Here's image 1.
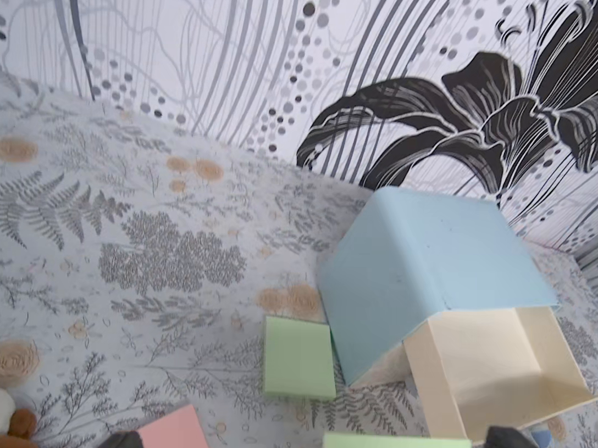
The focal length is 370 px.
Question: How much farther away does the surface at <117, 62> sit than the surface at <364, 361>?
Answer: 13.0 cm.

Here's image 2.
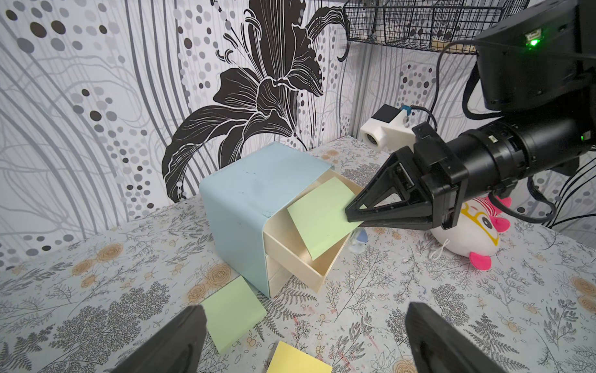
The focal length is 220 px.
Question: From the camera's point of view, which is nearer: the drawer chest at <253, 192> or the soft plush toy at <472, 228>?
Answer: The drawer chest.

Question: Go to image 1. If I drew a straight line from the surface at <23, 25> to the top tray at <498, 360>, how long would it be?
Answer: 62.9 cm.

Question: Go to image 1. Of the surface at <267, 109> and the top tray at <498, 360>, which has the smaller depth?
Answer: The top tray at <498, 360>.

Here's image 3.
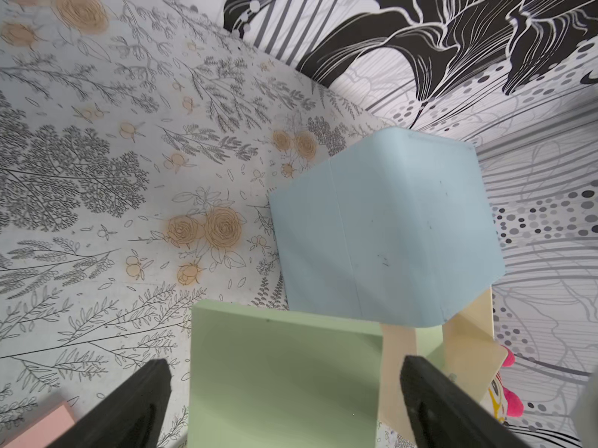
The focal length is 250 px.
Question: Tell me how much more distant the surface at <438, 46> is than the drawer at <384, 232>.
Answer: 20.9 cm.

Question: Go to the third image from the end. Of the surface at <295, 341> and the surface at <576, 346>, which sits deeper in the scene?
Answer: The surface at <576, 346>.

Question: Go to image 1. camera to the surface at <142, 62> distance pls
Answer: 49.5 cm.

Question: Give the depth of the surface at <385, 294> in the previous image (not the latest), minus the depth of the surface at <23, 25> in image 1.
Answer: -9.4 cm.

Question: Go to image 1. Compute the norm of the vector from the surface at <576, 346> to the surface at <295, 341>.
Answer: 49.8 cm.

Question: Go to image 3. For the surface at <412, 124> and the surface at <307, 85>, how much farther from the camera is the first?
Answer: 17.3 cm.

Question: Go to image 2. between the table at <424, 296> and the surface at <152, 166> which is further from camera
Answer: The surface at <152, 166>.

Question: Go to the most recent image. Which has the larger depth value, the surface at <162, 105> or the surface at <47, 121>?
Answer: The surface at <162, 105>.

